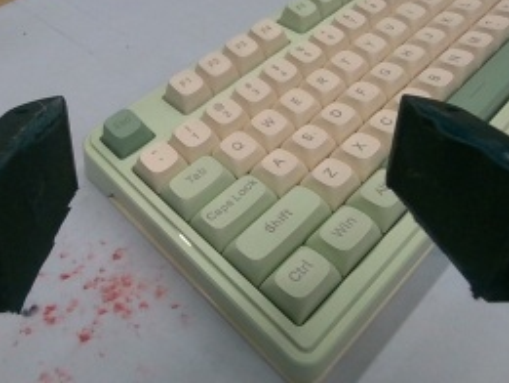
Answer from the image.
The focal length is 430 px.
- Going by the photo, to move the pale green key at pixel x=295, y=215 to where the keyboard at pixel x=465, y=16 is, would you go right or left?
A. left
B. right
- B
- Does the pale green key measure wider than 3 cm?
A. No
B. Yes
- A
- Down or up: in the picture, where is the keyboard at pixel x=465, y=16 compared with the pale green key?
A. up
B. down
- A
